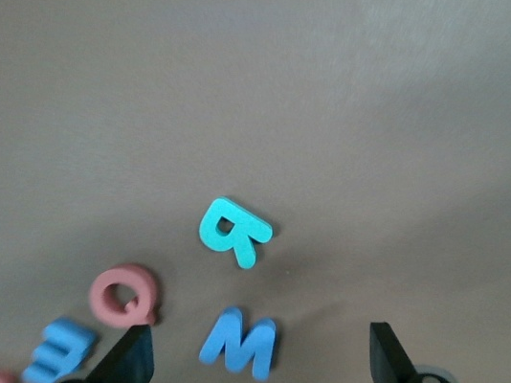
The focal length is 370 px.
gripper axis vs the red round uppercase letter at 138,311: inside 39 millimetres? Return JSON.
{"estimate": false}
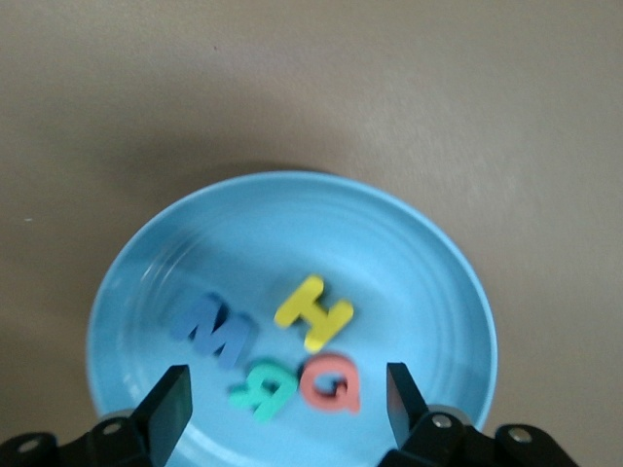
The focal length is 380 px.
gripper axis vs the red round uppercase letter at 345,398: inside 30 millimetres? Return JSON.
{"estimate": false}
